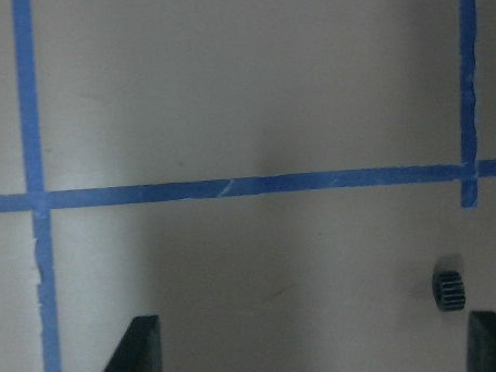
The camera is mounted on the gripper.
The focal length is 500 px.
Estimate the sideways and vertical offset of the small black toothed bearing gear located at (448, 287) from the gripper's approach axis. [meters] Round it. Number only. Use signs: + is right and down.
(0.09, 0.04)
